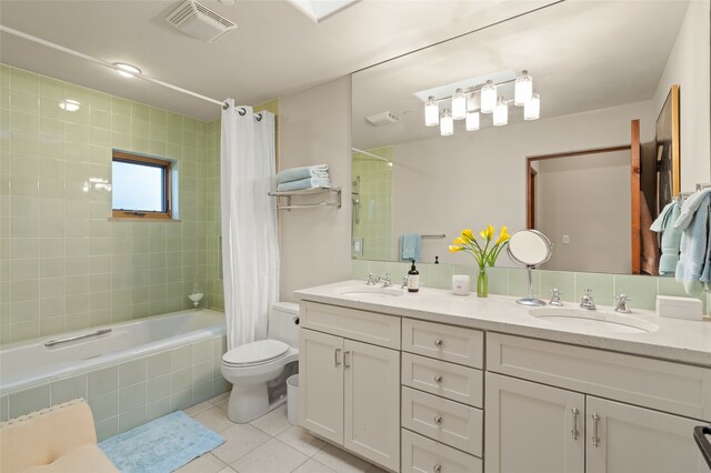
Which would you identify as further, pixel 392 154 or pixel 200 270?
pixel 200 270

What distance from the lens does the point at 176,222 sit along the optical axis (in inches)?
127

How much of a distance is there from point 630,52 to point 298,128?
81.9 inches

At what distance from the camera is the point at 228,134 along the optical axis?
2475 mm

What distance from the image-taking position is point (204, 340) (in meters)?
2.45

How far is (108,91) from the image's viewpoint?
8.87 ft

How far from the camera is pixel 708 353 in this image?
3.18ft

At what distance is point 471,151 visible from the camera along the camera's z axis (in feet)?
6.38

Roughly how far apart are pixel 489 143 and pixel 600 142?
52 cm

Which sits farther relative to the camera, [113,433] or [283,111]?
[283,111]

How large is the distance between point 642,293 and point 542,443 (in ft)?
2.74

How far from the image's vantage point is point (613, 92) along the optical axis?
156 centimetres

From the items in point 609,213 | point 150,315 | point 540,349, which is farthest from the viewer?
point 150,315

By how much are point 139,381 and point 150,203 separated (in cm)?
171

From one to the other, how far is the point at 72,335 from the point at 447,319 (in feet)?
9.04

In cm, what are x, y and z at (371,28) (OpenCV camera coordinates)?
(9, -115, 183)

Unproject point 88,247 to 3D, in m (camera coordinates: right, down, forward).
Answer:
(-2.13, 0.08, 2.64)

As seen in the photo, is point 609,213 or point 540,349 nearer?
point 540,349

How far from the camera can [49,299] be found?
2453 mm

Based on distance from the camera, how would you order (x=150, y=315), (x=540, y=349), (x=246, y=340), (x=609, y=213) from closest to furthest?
(x=540, y=349) → (x=609, y=213) → (x=246, y=340) → (x=150, y=315)

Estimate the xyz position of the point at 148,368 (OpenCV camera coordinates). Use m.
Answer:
(-1.34, 0.85, 2.14)

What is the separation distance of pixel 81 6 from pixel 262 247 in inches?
67.3

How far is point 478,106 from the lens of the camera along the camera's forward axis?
6.27 ft
